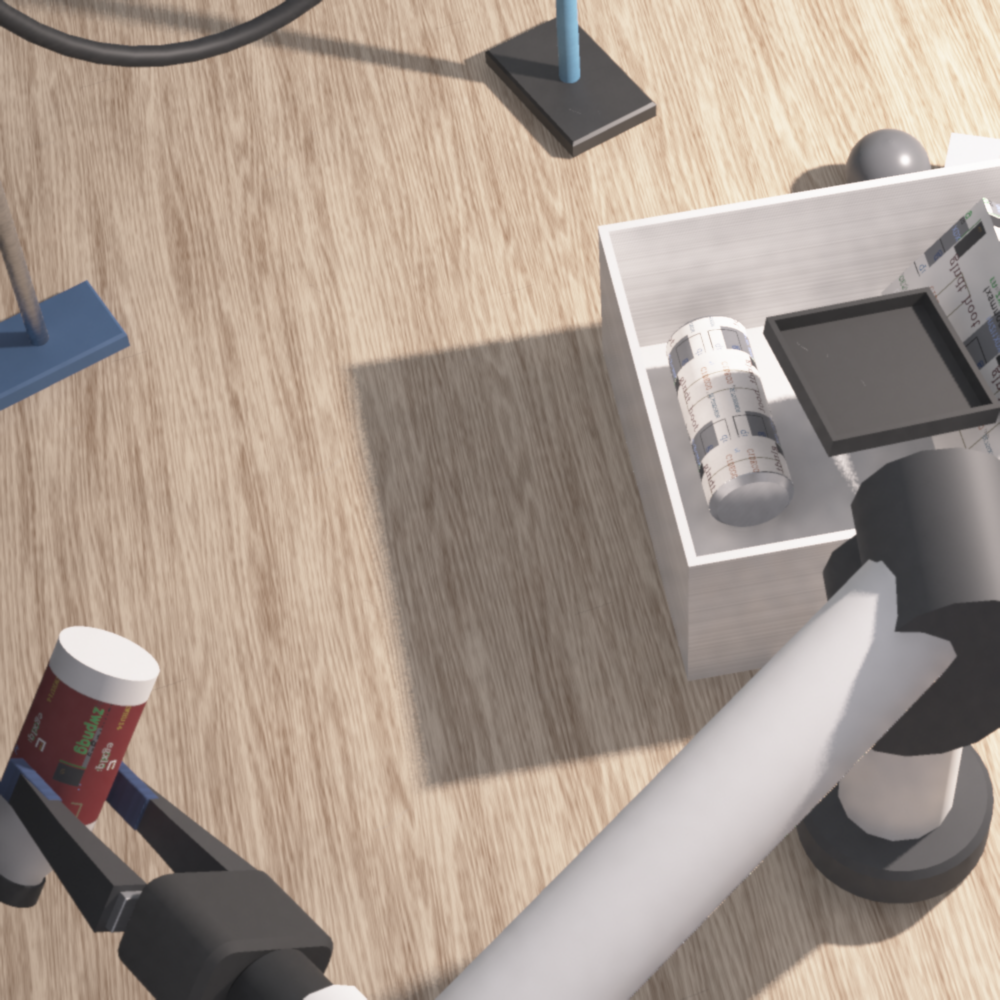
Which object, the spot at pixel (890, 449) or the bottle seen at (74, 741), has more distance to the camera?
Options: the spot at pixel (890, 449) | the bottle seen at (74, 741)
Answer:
the spot at pixel (890, 449)
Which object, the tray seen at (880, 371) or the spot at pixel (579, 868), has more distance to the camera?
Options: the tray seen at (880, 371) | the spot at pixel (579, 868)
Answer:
the tray seen at (880, 371)
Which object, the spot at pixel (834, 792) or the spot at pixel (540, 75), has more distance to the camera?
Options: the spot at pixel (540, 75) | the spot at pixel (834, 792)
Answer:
the spot at pixel (540, 75)
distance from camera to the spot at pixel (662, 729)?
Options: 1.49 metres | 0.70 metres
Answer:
1.49 metres
